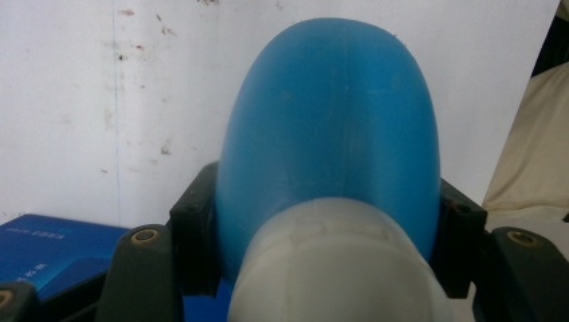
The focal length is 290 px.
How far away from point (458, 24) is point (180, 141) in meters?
0.213

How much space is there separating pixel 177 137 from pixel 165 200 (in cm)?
5.6

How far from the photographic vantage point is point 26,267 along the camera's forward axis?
202mm

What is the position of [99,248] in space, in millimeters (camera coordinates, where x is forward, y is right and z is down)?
(225, -144, 68)

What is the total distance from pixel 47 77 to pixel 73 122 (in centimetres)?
3.6

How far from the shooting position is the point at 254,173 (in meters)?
0.073

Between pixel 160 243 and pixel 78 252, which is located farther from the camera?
pixel 78 252

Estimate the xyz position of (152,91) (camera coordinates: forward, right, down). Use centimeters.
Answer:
(21.2, -9.7, -5.1)

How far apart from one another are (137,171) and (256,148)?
0.195m

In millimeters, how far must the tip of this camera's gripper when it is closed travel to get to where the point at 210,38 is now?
140

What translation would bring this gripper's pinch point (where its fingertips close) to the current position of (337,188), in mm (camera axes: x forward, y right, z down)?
(-45, 3, -1)

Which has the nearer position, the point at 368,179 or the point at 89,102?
the point at 368,179

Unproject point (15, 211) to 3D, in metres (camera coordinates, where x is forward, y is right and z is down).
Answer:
(0.251, -0.233, 0.043)

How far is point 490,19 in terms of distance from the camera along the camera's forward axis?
0.193m

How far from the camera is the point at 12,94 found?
219 mm

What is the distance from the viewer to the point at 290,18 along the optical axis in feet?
0.639

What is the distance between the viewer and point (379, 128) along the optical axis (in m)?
0.072

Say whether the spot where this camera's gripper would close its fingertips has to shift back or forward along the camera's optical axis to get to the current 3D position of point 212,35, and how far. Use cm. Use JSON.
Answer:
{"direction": "forward", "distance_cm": 8.5}

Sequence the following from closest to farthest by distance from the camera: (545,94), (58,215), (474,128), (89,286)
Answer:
(89,286)
(474,128)
(58,215)
(545,94)

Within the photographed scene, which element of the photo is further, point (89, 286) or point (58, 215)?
point (58, 215)

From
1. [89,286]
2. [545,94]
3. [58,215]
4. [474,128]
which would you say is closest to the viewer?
[89,286]

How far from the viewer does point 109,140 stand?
22.6cm

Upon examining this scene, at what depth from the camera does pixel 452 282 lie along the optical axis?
3.14 inches

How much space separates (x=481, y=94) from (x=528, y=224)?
9.46 inches

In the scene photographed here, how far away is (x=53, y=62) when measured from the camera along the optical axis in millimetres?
209

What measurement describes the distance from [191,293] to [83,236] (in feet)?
0.691

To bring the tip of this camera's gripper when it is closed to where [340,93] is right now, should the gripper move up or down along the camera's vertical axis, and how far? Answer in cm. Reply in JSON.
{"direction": "up", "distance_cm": 2.5}
